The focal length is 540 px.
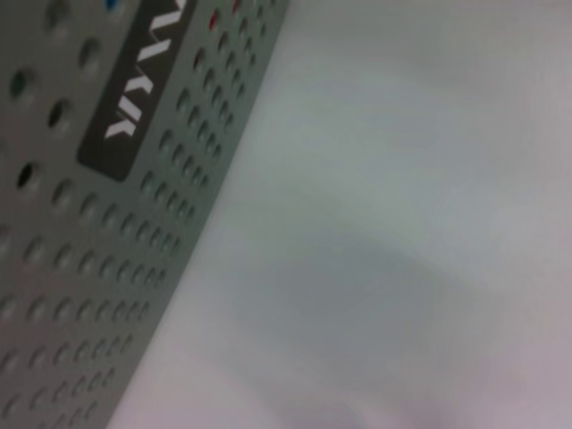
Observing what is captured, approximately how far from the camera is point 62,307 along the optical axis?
0.108 m

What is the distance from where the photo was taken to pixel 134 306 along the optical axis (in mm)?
149

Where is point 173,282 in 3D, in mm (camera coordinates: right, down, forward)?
(-35, 21, 178)

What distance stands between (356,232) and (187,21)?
0.343 ft

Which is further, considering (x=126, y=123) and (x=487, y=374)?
(x=487, y=374)

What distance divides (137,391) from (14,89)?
14.2 cm

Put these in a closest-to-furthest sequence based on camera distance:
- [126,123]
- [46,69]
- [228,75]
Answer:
[46,69], [126,123], [228,75]

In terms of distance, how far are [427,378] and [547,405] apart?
40mm

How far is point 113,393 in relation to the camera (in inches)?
6.54

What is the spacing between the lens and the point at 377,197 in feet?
0.646

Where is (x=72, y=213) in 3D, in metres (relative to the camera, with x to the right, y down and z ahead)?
(-0.037, -0.001, 0.098)

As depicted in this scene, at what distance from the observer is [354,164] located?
0.199 meters

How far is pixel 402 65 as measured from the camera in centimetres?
20.4

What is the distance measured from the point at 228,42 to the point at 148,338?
96 millimetres

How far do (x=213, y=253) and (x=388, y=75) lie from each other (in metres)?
0.092

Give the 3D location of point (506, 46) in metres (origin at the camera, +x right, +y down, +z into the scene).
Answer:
(0.084, -0.064, 0.203)

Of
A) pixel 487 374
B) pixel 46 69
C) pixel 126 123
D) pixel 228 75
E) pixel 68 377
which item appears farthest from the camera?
pixel 487 374

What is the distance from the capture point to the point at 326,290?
0.632 ft

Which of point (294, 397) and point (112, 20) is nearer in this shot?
point (112, 20)

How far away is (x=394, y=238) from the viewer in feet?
0.638

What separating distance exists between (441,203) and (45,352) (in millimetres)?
139

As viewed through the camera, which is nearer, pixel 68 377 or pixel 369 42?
pixel 68 377

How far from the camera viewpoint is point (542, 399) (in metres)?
0.184
